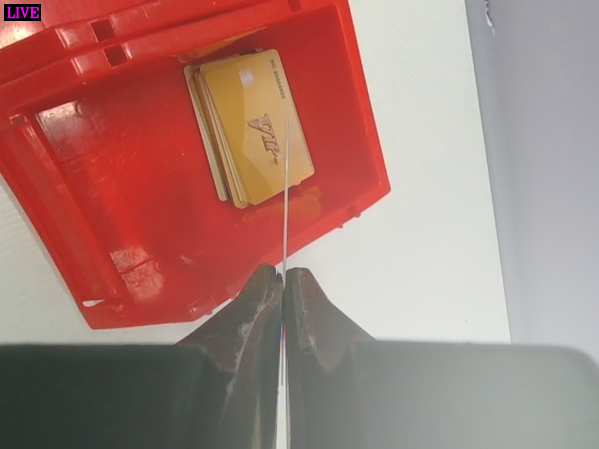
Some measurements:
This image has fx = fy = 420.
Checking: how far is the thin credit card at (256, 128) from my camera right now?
roughly 0.258m
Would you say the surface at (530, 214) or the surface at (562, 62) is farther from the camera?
the surface at (530, 214)
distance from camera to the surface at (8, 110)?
roughly 0.165m
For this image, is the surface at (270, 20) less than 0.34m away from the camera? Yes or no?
yes
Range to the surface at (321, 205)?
roughly 0.245m
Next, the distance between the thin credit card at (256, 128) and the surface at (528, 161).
roughly 0.330m
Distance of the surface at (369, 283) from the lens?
roughly 0.368m
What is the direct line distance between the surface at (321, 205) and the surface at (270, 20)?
roughly 0.102m
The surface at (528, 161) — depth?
roughly 0.447m
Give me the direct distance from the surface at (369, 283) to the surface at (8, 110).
roughly 0.287m
